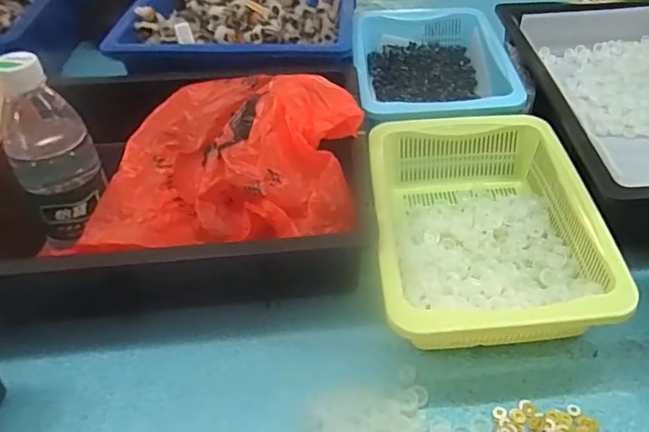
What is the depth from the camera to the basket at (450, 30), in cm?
80.4
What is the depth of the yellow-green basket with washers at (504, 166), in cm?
57.0
